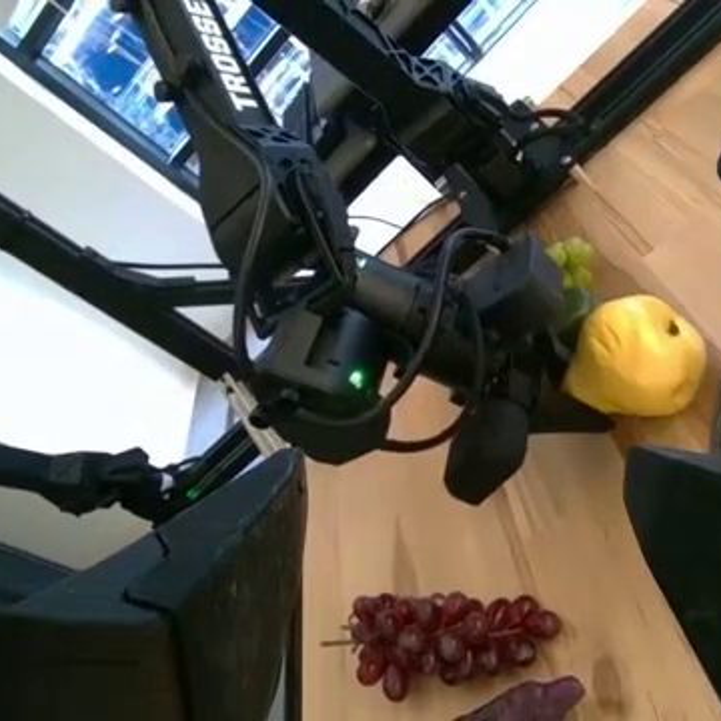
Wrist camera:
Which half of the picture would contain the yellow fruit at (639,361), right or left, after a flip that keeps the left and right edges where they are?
right

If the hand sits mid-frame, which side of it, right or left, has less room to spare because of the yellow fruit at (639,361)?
right

